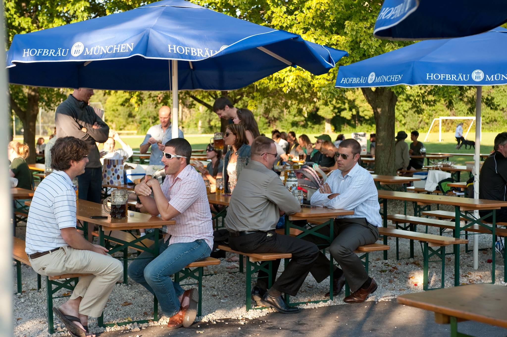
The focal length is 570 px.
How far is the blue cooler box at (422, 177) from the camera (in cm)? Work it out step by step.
Opposite edges: (419, 171), (419, 187)
Real span ≈ 34.7 cm
Span in pixels = 187 − 171 = 16 px
Distance from the camera = focal length × real span ÷ span in pixels = 570 × 34.7 ÷ 16 = 1236.2 cm
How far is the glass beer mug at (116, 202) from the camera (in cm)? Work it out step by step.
Opposite edges: (115, 189), (115, 218)
Real span ≈ 24.3 cm
Span in pixels = 218 − 189 = 29 px
Distance from the camera = focal length × real span ÷ span in pixels = 570 × 24.3 ÷ 29 = 477.6 cm
